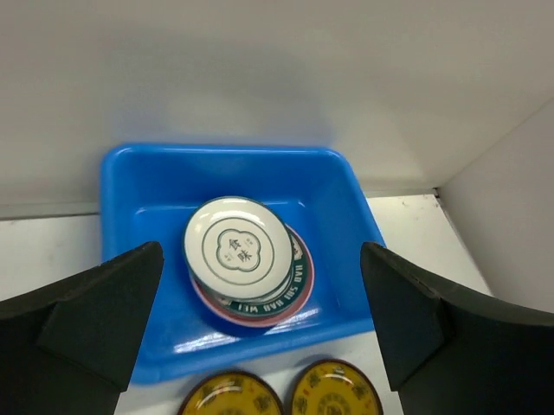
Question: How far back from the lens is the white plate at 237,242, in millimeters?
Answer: Roughly 553mm

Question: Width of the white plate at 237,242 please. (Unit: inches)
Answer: Roughly 6.9in

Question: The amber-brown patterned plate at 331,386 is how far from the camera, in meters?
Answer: Roughly 0.505m

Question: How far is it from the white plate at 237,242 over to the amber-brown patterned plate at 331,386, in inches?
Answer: Roughly 10.4in

